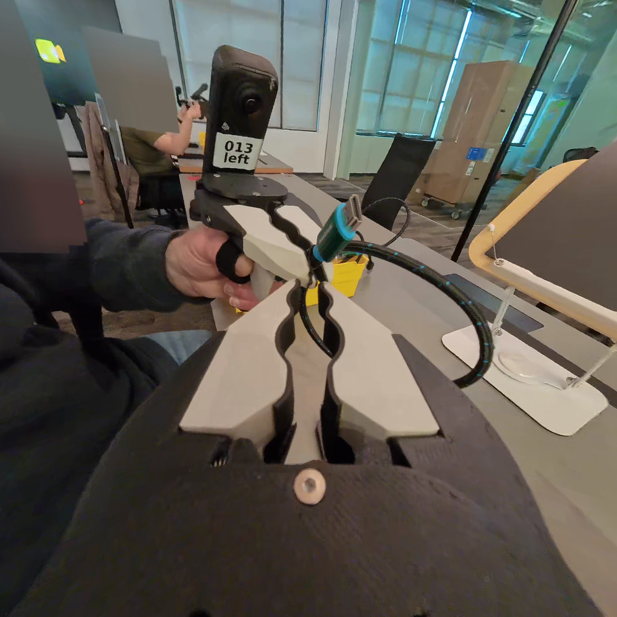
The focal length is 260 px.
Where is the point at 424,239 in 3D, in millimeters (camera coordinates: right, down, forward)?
(1314, -781, 2920)

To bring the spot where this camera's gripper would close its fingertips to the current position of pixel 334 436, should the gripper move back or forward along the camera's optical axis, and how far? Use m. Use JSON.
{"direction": "forward", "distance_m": 0.191}

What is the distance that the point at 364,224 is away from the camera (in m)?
1.097

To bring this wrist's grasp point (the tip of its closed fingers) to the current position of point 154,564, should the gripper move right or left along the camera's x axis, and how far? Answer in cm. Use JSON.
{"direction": "left", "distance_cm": 2.4}

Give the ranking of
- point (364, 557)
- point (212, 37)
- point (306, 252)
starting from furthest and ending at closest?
1. point (212, 37)
2. point (306, 252)
3. point (364, 557)

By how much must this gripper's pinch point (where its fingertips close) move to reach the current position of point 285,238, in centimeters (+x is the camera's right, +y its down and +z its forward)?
(-1.6, -3.2, 1.9)

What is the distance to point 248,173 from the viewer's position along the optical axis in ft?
0.806

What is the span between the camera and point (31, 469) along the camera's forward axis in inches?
7.19

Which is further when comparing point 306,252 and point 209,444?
point 306,252

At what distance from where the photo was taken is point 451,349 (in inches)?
19.80

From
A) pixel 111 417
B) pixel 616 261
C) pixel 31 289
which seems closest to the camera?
pixel 111 417

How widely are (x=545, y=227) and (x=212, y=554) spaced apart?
565mm

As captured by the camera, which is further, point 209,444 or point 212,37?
point 212,37

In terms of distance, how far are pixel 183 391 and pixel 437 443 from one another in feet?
0.219

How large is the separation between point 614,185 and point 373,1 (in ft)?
18.376

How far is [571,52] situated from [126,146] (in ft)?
19.233

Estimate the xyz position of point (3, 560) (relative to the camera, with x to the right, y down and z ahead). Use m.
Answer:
(-0.184, 0.152, 0.156)

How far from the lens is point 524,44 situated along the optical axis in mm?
3946

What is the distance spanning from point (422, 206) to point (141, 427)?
4.734 metres

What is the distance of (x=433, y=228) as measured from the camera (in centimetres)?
325.6

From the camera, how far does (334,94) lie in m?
4.582

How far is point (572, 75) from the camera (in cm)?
369.0

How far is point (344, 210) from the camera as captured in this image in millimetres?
122

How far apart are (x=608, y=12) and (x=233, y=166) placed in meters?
6.087

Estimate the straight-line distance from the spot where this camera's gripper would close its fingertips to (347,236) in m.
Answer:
0.040

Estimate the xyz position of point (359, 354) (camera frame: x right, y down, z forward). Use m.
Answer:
(0.017, 0.015, 0.086)

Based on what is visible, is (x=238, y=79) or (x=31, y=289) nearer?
(x=238, y=79)
